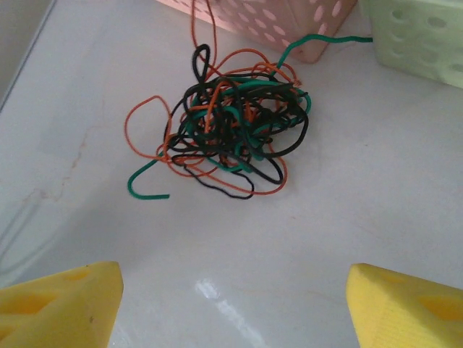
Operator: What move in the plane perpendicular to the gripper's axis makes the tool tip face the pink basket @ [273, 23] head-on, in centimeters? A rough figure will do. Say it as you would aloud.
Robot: two centimetres right and eight centimetres up
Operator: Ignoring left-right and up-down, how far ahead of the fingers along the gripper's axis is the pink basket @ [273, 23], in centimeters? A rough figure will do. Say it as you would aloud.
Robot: eleven centimetres
